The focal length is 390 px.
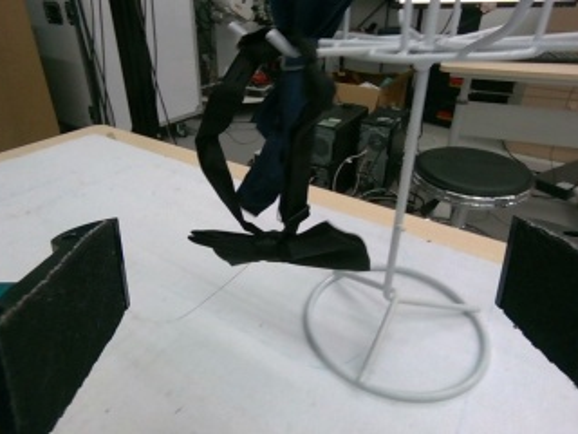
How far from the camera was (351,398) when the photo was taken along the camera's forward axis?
0.839ft

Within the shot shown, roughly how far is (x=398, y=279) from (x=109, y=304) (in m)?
0.310

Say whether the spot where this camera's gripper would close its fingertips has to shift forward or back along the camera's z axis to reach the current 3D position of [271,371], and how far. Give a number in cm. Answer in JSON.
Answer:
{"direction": "forward", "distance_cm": 15.9}

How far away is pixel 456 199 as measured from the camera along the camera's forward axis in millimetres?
1034

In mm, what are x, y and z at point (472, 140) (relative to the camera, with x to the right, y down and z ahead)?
(858, -361, 1881)

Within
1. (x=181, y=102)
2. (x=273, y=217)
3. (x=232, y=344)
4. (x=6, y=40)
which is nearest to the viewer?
(x=232, y=344)

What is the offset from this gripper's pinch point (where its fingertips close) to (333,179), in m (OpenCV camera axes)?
(0.191, -0.171, 1.651)

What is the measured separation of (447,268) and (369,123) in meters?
1.488

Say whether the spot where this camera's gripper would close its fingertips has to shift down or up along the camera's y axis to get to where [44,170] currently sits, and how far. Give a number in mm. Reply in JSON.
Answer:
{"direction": "up", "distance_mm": 73}

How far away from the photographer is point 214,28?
295.3cm

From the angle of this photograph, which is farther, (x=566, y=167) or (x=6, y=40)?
(x=566, y=167)

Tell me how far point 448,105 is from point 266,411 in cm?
273.1

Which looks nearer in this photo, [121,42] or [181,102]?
[121,42]

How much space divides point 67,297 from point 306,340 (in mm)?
249

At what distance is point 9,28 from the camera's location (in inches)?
63.79

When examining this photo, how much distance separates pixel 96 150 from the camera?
617 mm

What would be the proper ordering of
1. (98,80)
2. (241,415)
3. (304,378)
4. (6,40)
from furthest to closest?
(6,40), (98,80), (304,378), (241,415)

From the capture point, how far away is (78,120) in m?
2.234

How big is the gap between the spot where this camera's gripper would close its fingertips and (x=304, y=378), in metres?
0.187

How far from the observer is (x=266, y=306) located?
0.326m

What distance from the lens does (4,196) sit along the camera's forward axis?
18.99 inches

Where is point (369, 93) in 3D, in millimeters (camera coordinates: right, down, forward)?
(496, -770, 2465)

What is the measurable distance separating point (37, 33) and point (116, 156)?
2065 millimetres

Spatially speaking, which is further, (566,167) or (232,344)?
(566,167)

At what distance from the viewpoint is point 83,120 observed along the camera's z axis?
221.2cm

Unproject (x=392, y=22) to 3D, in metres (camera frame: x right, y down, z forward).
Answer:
(0.781, -1.469, 2.994)

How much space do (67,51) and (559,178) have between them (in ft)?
8.442
